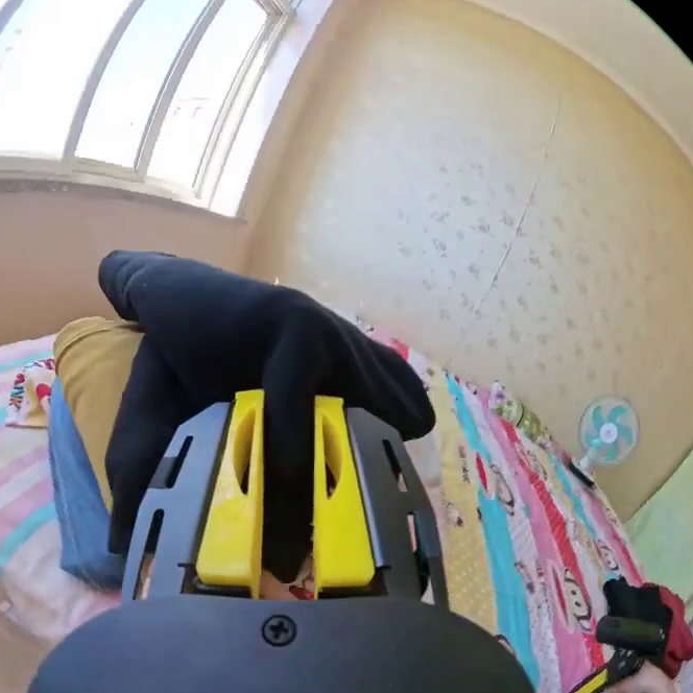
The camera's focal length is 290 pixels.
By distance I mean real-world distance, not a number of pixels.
[request] how far is it the point at (460, 445) to the point at (277, 213)
[reply] 1.89 m.
[request] Estimate the distance from the camera to the point at (460, 445).
[reply] 0.96 m.
[request] camera to the point at (277, 144) distance pls
[reply] 1.70 m.
[request] If I'm looking through this camera, how far away is the point at (272, 260)?
[reply] 2.07 m.
[request] How far off is the point at (277, 144) from the point at (495, 432)?
[reply] 2.15 m.
[request] How far from the camera would you say the point at (280, 233) is?
[reply] 2.03 m.
